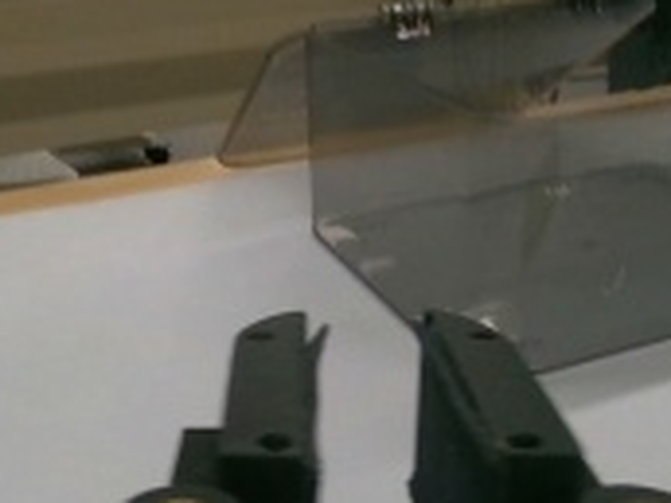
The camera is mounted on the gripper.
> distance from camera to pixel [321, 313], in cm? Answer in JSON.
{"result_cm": 35.5}
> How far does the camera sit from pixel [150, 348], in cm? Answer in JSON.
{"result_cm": 33.2}
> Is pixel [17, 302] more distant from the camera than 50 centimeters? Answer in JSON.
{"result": false}
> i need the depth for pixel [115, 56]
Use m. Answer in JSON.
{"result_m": 1.468}
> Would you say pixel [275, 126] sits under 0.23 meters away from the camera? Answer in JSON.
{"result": false}
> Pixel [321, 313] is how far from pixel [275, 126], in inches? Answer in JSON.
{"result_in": 6.6}
